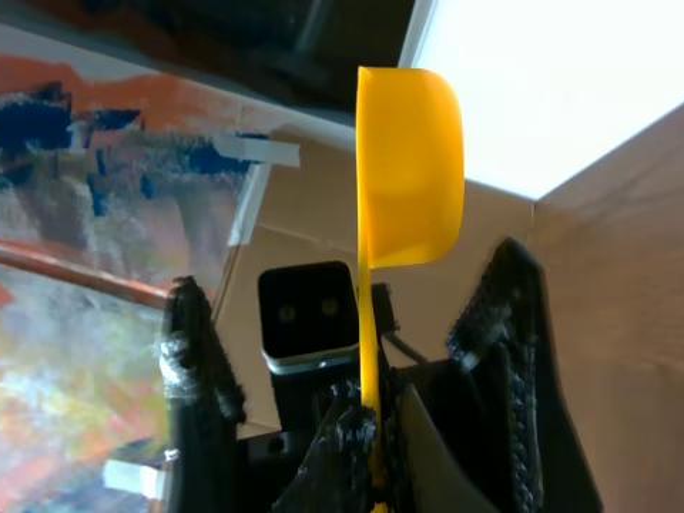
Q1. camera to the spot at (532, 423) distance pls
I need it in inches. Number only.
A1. 4.4

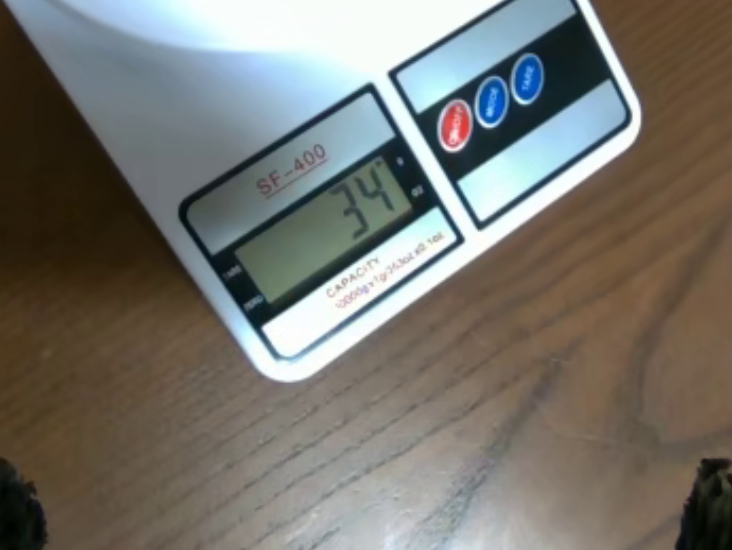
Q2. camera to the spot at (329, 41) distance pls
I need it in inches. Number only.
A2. 7.6

